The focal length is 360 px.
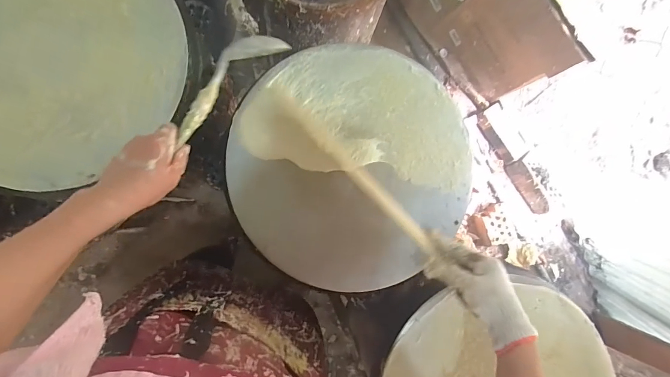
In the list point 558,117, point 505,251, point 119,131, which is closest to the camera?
point 119,131

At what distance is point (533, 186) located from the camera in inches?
57.62

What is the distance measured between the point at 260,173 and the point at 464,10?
4.212 feet

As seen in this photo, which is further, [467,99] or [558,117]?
[558,117]

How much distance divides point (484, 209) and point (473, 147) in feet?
0.866

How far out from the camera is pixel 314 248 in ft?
1.847

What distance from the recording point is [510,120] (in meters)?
1.498

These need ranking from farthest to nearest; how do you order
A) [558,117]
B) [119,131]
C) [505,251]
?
[558,117] → [505,251] → [119,131]

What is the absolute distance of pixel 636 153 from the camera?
180.8cm

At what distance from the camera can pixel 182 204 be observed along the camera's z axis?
1.321 m

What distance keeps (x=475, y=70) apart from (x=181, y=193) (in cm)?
129.3

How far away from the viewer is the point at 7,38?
1.700 ft

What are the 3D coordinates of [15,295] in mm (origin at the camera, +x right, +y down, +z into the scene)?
(-286, 95, 320)

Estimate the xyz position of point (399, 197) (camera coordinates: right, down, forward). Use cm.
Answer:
(10.4, 1.4, 57.5)

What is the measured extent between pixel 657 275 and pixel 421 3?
4.230 feet

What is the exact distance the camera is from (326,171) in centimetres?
55.1

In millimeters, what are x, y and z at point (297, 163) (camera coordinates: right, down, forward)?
(-57, -38, 545)

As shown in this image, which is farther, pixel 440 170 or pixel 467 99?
pixel 467 99

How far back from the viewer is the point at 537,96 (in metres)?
1.707

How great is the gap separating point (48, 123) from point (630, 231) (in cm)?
161.9

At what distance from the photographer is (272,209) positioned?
1.810ft

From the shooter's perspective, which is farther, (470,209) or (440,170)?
(470,209)

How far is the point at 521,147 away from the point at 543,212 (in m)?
0.282
